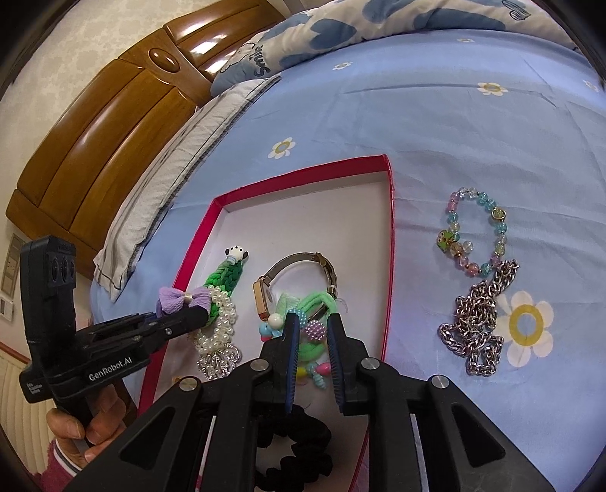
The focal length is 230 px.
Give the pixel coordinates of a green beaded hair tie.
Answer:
(316,333)

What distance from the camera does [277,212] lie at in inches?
9.30

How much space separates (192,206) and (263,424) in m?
0.367

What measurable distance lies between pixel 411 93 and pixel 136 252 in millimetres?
566

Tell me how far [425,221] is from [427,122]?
0.445 feet

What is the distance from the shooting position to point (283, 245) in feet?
0.693

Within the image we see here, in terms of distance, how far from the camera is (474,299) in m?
0.114

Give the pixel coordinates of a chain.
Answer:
(477,326)

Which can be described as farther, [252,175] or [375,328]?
[252,175]

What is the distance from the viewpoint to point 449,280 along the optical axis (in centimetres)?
13.0

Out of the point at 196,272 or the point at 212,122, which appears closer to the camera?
the point at 196,272

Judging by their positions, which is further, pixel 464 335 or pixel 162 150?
pixel 162 150

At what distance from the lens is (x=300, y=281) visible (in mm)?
183

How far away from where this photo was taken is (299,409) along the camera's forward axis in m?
0.116

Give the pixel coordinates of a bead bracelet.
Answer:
[479,231]

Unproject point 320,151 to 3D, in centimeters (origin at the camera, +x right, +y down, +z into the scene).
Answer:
(1.5, -13.1, 26.0)

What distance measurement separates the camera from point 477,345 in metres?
0.101

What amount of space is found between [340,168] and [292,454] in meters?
0.231

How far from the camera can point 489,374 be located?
89 millimetres

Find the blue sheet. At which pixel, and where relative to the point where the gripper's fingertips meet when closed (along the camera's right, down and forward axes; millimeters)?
(436, 125), offset (135, -181, 62)

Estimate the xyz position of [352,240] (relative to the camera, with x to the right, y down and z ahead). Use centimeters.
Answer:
(3.4, -1.6, 17.9)
